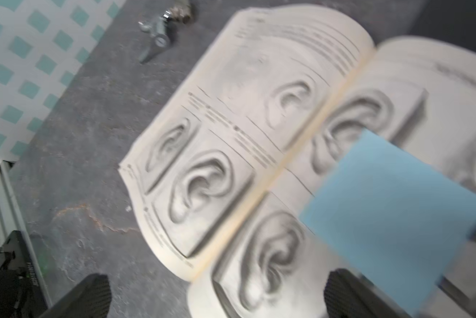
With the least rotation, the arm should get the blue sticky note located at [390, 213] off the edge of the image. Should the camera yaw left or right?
Left.
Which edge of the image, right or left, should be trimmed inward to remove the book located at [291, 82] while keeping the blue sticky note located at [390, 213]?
Left.
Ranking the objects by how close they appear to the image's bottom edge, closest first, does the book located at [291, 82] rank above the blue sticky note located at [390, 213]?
No.
